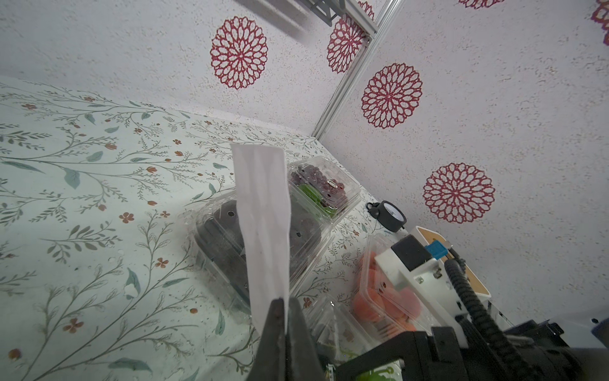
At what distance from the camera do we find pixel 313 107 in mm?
862

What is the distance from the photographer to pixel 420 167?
70.9 cm

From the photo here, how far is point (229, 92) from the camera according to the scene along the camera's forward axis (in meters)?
0.619

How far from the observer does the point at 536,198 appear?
1.725 feet

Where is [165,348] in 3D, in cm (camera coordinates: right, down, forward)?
(-12.0, 14.5, 20.5)

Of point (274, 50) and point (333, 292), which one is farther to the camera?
point (274, 50)

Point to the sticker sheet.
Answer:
(263, 224)

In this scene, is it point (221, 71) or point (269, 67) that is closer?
point (221, 71)

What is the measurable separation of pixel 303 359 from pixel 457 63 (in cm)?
84.8

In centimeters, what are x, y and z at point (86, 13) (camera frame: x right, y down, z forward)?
(-36.0, -29.3, 37.7)

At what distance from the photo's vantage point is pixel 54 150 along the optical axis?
0.292 meters

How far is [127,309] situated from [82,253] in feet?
0.255

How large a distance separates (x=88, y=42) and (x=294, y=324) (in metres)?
0.587

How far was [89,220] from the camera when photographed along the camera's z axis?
9.93 inches

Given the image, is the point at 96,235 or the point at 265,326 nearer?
the point at 265,326

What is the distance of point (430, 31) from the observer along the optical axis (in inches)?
26.55

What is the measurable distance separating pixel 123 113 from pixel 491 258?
3.126 feet

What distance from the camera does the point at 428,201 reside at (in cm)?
69.5
